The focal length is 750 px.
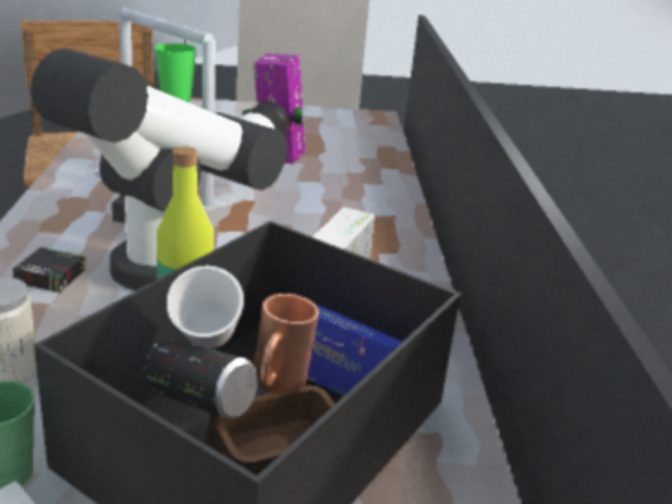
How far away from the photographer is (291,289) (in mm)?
1093

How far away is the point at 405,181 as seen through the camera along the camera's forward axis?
1.690 metres

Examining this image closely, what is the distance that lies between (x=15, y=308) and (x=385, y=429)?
0.475m

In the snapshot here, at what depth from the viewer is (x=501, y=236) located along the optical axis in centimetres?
110.5

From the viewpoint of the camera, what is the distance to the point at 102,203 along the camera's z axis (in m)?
1.464

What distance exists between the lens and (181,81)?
4.385 feet

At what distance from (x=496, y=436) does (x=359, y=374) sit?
18.7 centimetres

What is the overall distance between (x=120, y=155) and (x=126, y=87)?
0.386 ft

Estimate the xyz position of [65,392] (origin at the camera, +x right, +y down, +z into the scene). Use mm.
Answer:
(-279, 145, 770)

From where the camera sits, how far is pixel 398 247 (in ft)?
4.604

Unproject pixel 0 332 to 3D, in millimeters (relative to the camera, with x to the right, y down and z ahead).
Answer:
(-415, 99, 917)

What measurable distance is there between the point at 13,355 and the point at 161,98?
1.335ft

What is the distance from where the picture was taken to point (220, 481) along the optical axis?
668 mm

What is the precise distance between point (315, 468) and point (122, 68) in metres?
0.571

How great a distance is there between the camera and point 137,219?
1164 millimetres

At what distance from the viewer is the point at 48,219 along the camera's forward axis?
1383 mm

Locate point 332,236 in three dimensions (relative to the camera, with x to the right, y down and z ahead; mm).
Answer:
(-6, -25, 1206)
